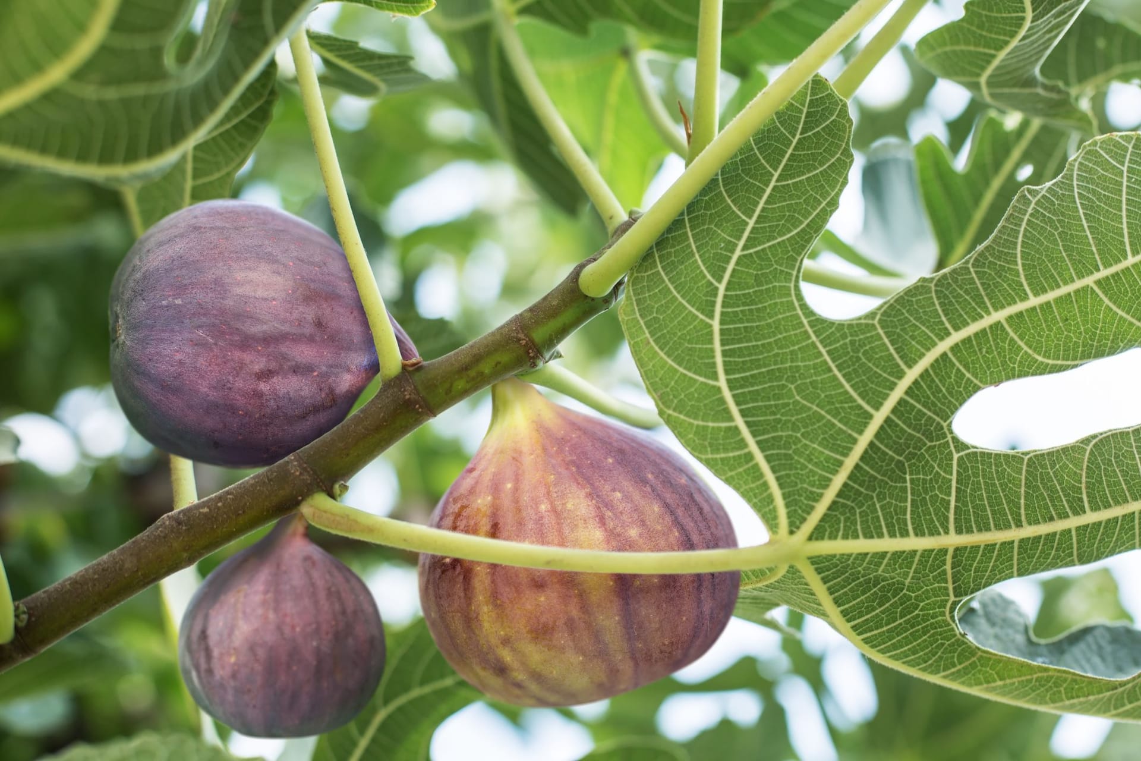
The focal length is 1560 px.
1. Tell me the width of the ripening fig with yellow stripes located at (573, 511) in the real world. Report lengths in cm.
5.2
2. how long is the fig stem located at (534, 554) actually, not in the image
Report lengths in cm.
7.7
